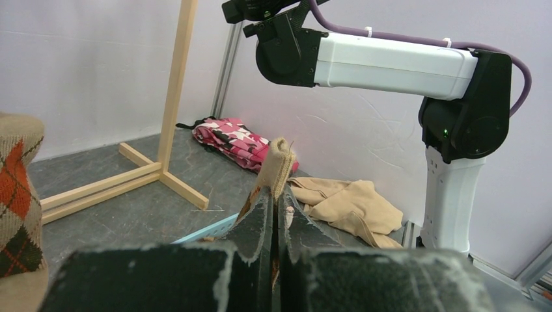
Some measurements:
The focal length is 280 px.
i need the depth for the tan sock seen at [278, 159]
5.6 inches
Could you figure out which of the point at [280, 89] and the point at [495, 119] is farther away?
the point at [280, 89]
I need the actual distance from the point at [60, 160] to the tan sock seen at [278, 159], not the on-screen one.
24.6 inches
Based on this photo, what's the distance between the point at [280, 89] and the point at [446, 83]?
24.4 inches
what is the distance from camera to the point at [183, 161] minus the distance to the point at [446, 83]
15.5 inches
Measure the straight-line distance from the point at [208, 260] to the point at [495, 119].
15.7 inches
Estimate, in the real 3D scene, the distance from the point at [437, 109] to the point at [183, 161].
22.7 inches
